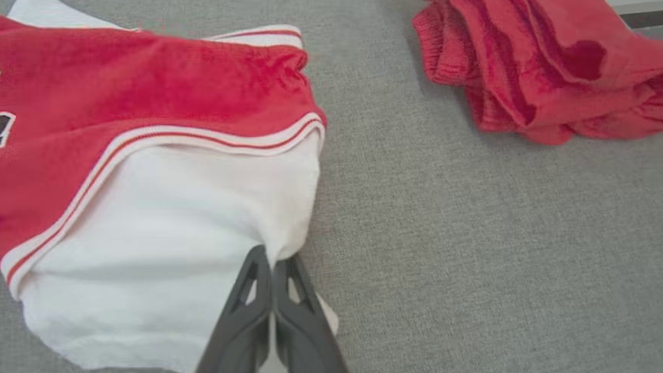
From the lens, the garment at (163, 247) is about 12.8 centimetres away.
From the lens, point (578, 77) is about 19.7 centimetres away.
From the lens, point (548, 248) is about 20.6 centimetres away.
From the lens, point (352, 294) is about 18.5 centimetres away.
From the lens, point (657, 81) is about 23.6 centimetres away.
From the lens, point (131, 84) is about 17.4 centimetres away.
